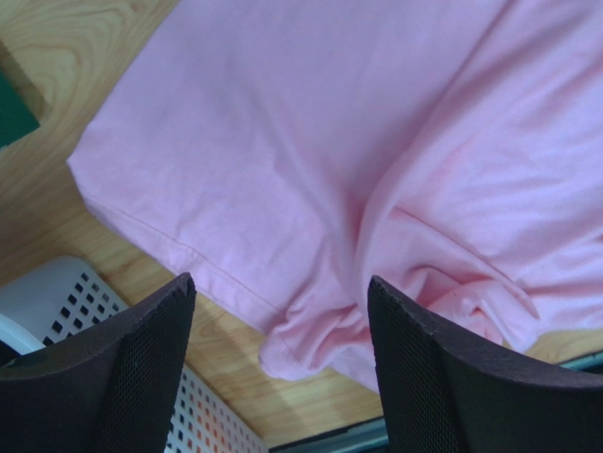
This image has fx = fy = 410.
**Question:** How far is the pink cloth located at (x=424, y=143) displaced sideways from the gripper fingers? Measure in inches. A rough figure will do. Reply in plain English.
**Answer:** 3 in to the right to line up with the pink cloth.

**Question:** Report the distance the pink cloth lies ahead of the fingertips along the gripper's heading. Measure in inches. A rough figure will do. Reply in plain English.
**Answer:** About 4 in along the axis.

